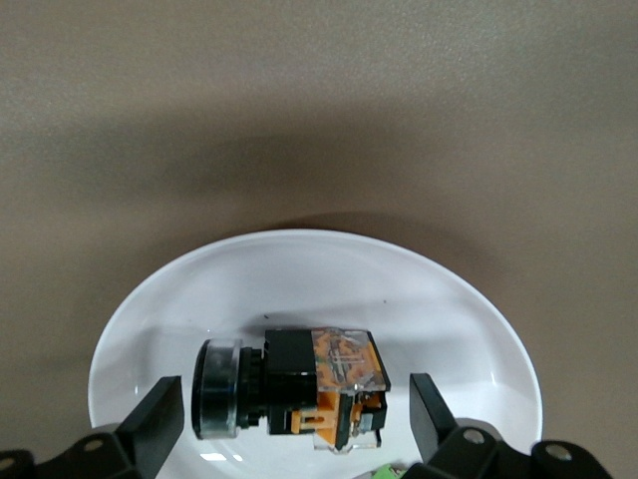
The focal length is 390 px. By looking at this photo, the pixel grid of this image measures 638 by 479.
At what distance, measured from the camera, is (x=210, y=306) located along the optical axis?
157mm

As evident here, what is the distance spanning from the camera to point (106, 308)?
166mm

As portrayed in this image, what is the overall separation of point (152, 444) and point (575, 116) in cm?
17.7

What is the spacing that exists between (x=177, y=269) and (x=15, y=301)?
87 millimetres

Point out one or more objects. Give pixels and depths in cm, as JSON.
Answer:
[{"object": "small black cylindrical orange switch", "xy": [295, 386], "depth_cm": 13.0}]

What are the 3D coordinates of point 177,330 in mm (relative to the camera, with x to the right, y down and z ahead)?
(-60, 38, 162)

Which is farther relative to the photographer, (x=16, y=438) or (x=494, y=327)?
(x=16, y=438)

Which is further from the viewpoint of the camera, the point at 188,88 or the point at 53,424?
the point at 53,424

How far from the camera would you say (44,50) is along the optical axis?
0.130m

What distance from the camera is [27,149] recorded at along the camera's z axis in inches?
5.62

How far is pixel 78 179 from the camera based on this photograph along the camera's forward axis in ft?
0.479

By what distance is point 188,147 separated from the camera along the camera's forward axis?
139 millimetres

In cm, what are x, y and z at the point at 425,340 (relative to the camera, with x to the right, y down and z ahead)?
(4.3, 4.1, 15.8)

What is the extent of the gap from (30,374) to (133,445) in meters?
0.106

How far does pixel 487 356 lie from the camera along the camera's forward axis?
15.7 centimetres

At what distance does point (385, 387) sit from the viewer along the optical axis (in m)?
0.131

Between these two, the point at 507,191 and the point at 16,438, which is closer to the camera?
the point at 507,191

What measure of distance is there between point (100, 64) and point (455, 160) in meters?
0.127
